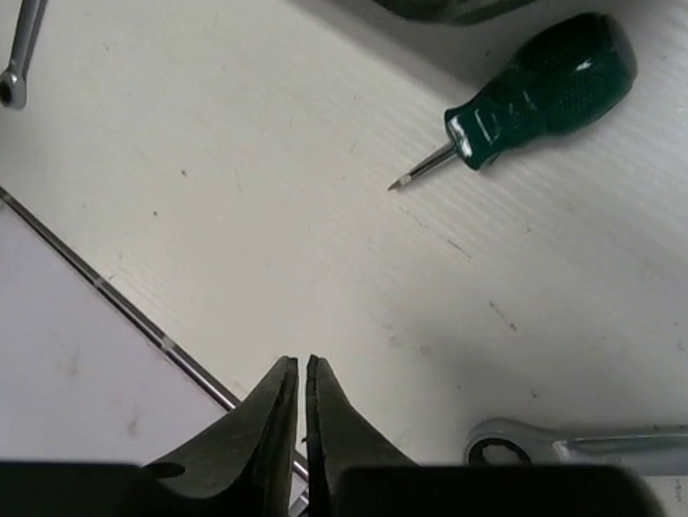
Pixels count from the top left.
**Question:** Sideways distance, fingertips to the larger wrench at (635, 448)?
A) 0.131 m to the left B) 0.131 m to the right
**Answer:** B) 0.131 m to the right

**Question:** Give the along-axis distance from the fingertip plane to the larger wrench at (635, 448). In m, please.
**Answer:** 0.014 m

